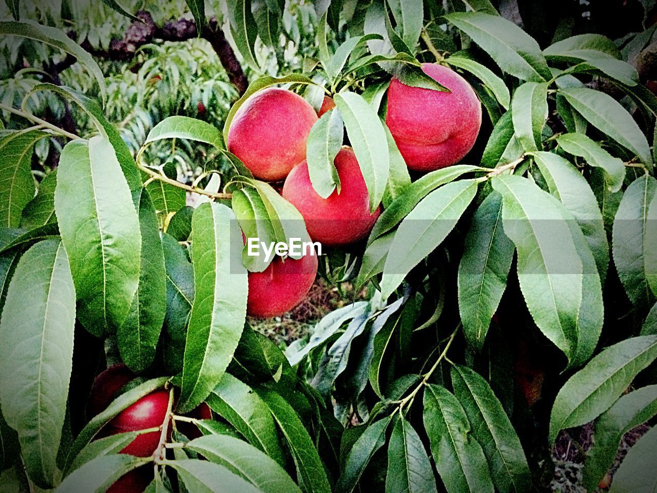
### Compare the partially hidden peach seen at (434, 119) with the green leaf seen at (212, 304): which one is closer to the camera?
(A) the green leaf
(B) the partially hidden peach
(A)

### What distance separates the point at (270, 32) from the camera?
(A) 1.207 m
(B) 0.705 m
(B)

### Work out which of the point at (222, 353) and the point at (276, 288) is closer to the camera.
(A) the point at (276, 288)
(B) the point at (222, 353)
(B)

### What is the distance between the camera and the point at (652, 249)?
(A) 0.542 m
(B) 0.251 m
(C) 0.054 m
(D) 0.117 m
(A)

### Estimate, in the real 3D scene, the distance from the green leaf seen at (212, 304) to the point at (276, 288).
(A) 0.156 m
(B) 0.089 m
(B)

